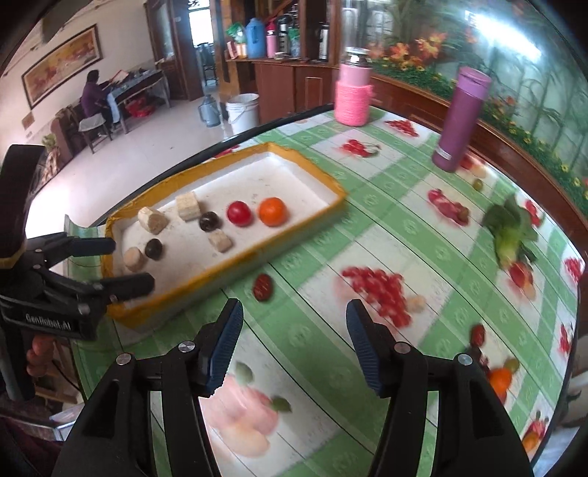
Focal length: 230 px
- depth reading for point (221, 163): 0.325 m
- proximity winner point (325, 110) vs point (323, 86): point (325, 110)
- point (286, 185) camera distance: 0.322 m
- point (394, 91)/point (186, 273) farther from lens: point (394, 91)
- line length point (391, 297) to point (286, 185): 0.211 m
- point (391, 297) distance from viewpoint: 0.220 m
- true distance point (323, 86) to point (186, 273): 1.444 m
